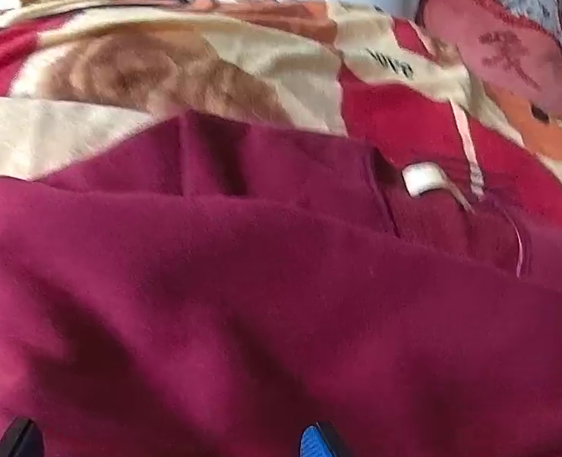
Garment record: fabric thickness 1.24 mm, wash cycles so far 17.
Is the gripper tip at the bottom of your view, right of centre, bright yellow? No, it's blue.
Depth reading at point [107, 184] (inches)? 7.8 inches.
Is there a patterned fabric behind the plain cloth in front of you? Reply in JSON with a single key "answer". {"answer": "yes"}
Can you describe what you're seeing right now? A maroon garment with a small white tag is spread out over a colourful patterned blanket, with a reddish cushion at the top right and the tips of my gripper at the bottom edge.
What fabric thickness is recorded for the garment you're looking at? 1.24 mm
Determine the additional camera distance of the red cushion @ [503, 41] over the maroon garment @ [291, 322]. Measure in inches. 22.8 inches.
